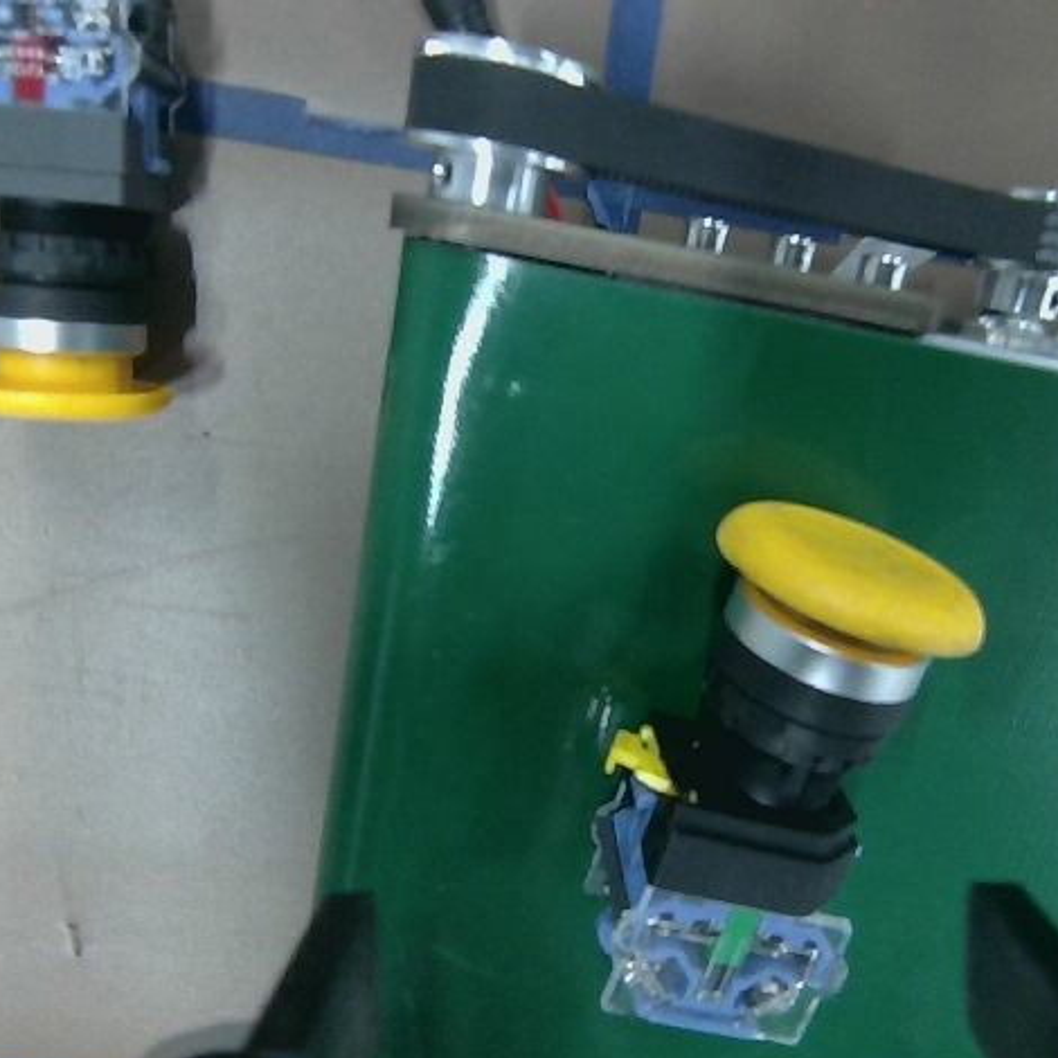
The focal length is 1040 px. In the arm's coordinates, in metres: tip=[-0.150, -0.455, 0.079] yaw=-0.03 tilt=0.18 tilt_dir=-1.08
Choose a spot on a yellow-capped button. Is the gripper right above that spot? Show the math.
Yellow-capped button: pixel (843, 575)
Spot straight below the gripper: (658, 900)
Offset right in the picture ≈ 0.025 m
Offset up in the picture ≈ 0.054 m
Picture right, in the arm's axes = (cos(yaw), sin(yaw)) = (cos(-0.03), sin(-0.03)) = (1.000, -0.030)
Picture up, in the arm's axes = (-sin(yaw), cos(yaw)) = (0.030, 1.000)
Move = offset right * picture right + offset up * picture up = 0.025 * (1.000, -0.030) + 0.054 * (0.030, 1.000) = (0.027, 0.053) m
New position = tip + move = (-0.150, -0.455) + (0.027, 0.053) = (-0.123, -0.402) m
Length of the move = sqrt(0.027^2 + 0.053^2) = 0.059 m
Lined up (within 0.02 m)? 0.059 >= 0.02, so no
